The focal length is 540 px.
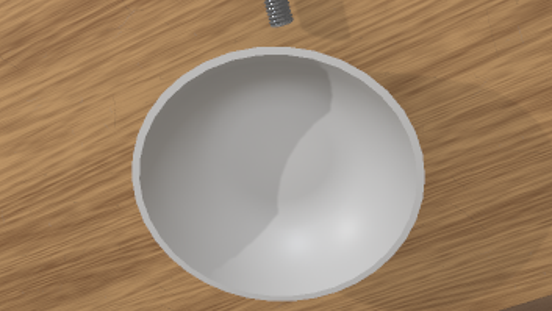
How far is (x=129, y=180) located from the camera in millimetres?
260

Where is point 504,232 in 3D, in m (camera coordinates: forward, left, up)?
(0.263, -0.113, -0.038)

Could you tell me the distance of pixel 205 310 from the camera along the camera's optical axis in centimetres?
29.5

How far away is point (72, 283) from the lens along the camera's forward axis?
29.1 centimetres

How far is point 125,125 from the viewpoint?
247 mm

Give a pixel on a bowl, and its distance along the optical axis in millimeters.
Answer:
(279, 174), 250 millimeters

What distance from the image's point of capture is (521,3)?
0.213m

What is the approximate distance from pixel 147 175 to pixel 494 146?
0.155 m

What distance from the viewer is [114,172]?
25.8 centimetres

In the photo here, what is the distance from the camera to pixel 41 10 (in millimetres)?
224

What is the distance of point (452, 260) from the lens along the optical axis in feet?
0.893

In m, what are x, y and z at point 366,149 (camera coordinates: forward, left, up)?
(0.236, -0.040, 0.003)
